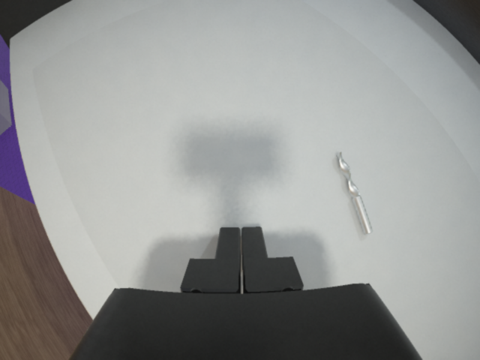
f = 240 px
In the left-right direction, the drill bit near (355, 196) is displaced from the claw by 9 cm to the right.
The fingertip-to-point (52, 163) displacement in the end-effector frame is 16 cm to the left, 5 cm up and 2 cm forward.
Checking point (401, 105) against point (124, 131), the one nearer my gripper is point (124, 131).
